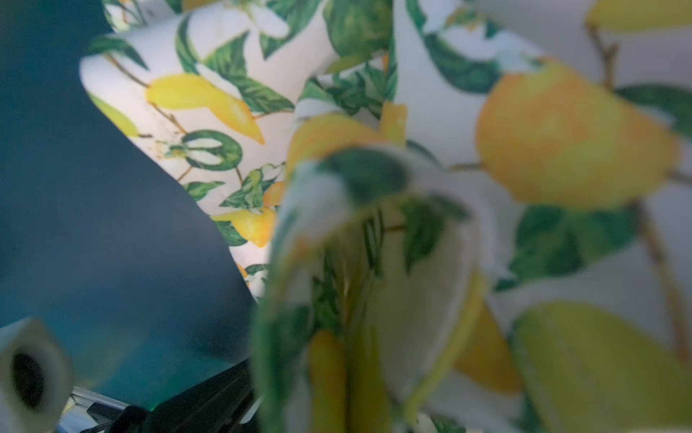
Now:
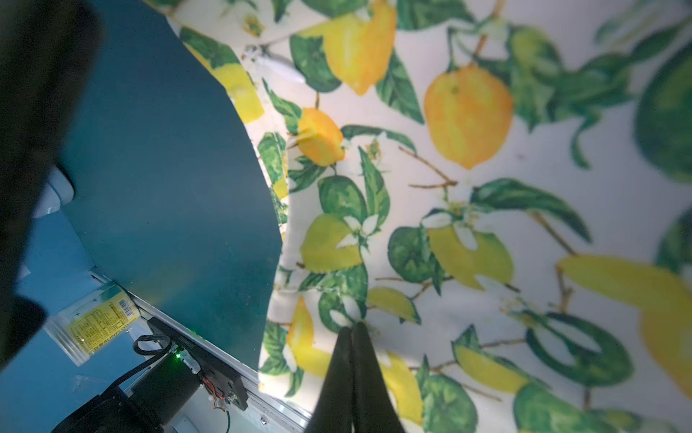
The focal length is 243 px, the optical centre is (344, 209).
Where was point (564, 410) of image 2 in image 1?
out of view
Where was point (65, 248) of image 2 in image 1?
out of view
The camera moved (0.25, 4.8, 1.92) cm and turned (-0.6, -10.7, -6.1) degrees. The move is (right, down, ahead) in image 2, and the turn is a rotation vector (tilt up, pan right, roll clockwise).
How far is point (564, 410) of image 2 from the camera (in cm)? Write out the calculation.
Match in image 1: out of view, so can't triangulate
Depth by eye ≈ 7.9 cm
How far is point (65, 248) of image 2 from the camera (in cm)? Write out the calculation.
Match in image 1: out of view, so can't triangulate
Depth by eye ≈ 43.0 cm
